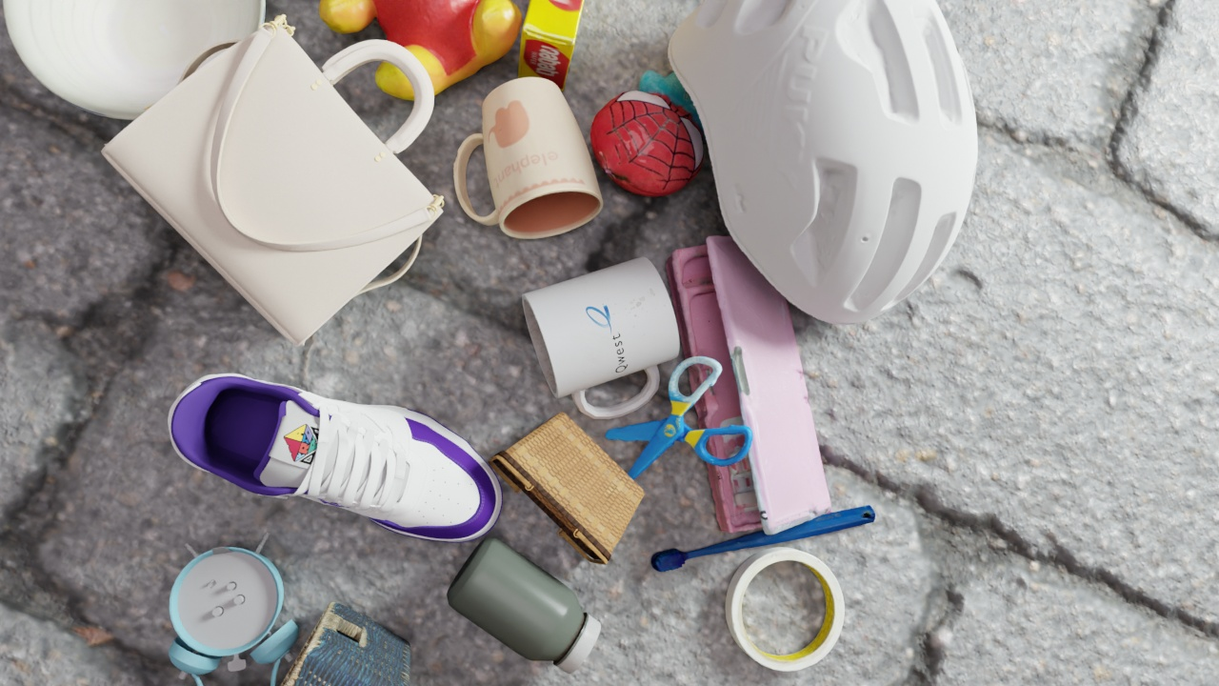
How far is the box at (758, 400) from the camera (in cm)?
68.4
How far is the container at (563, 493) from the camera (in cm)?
66.4
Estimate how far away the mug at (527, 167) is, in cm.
67.9
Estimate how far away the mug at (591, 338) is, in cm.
67.4
